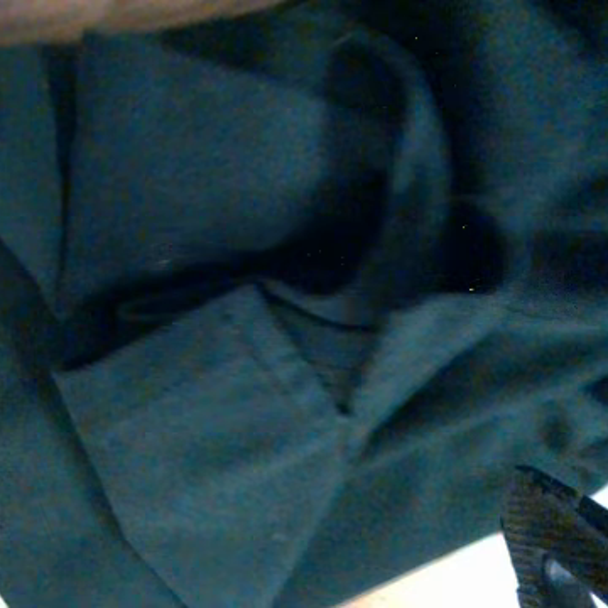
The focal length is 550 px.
Operator: In the tool frame, what is the left/right and up/down move toward the black fabric at (277, 267)?
Robot: right by 0.3 in / up by 0.4 in
Operator: Along the gripper's axis, how far is the black fabric at (277, 267) ahead of the jaws?
Robot: 3.1 in
